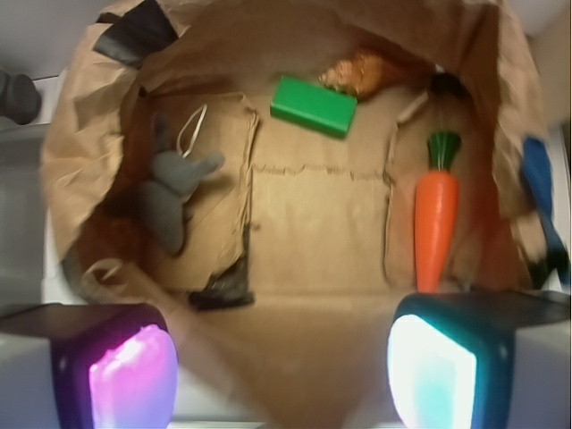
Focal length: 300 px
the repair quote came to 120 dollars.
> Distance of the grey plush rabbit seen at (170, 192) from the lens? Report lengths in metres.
0.199 m
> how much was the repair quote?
the repair quote was 120 dollars.
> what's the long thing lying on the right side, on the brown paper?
it's an orange carrot with a green top.
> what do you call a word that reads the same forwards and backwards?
it's called a palindrome.
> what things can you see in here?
carrot, green block, grey plush toy, shell-like thing, brown paper
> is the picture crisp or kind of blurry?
kind of blurry
